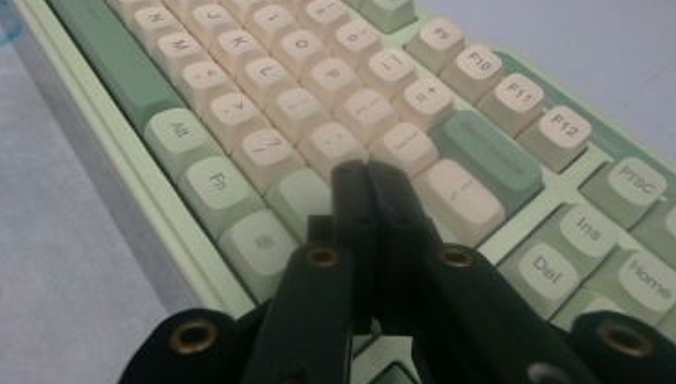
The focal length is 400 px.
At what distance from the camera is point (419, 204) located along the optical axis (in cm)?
8.4

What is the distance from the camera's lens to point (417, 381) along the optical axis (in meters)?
0.092

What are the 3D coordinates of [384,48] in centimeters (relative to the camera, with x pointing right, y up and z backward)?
(1.9, 5.7, -15.8)

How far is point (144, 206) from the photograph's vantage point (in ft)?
0.381

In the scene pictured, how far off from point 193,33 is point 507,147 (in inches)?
4.84

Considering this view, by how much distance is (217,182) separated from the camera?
0.113 m

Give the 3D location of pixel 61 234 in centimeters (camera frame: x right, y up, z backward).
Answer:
(-9.0, -1.4, -12.6)

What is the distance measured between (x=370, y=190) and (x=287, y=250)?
3.0 cm

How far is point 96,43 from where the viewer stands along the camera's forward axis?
137 millimetres

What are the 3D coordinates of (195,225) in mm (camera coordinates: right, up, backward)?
(-41, -9, -113)

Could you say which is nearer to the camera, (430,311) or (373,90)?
(430,311)

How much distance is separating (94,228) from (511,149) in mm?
139

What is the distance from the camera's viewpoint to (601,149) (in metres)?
0.141

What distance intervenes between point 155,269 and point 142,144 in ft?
0.133

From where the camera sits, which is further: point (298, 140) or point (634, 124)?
point (634, 124)

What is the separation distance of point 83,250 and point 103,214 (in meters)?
0.014

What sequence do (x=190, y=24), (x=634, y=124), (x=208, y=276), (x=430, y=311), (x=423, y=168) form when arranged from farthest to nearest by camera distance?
(x=634, y=124) → (x=190, y=24) → (x=423, y=168) → (x=208, y=276) → (x=430, y=311)

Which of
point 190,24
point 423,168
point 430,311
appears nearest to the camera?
point 430,311

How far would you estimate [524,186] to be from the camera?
0.121 metres

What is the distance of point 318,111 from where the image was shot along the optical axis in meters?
0.132

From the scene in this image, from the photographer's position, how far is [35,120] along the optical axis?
0.148 meters

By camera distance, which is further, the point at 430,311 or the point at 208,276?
the point at 208,276
